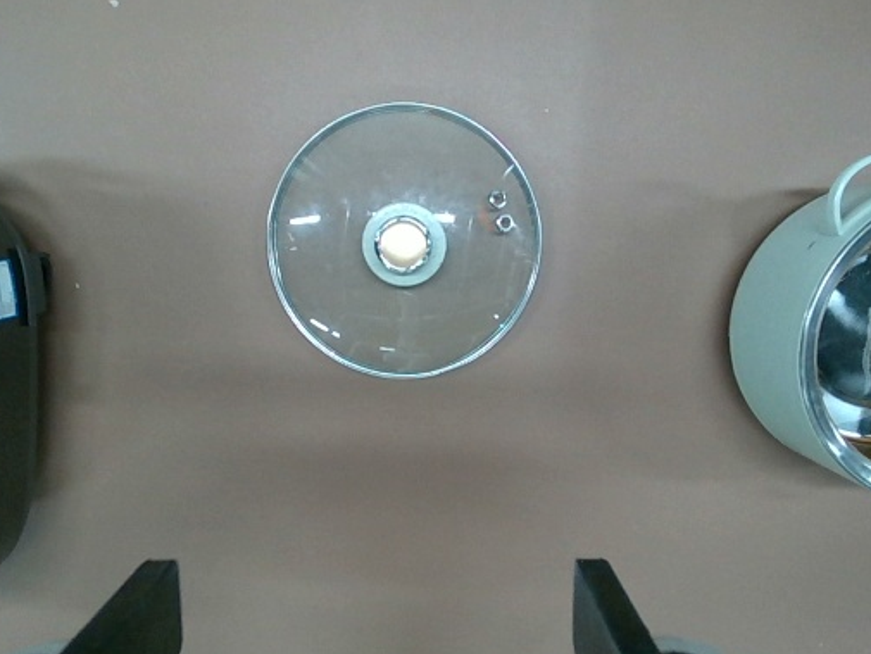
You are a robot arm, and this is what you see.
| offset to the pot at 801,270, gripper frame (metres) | 0.291 right, 0.071 up, 0.335 forward |
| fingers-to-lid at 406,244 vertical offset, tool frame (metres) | 0.091 up |
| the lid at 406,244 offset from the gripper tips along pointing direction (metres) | 0.389 |
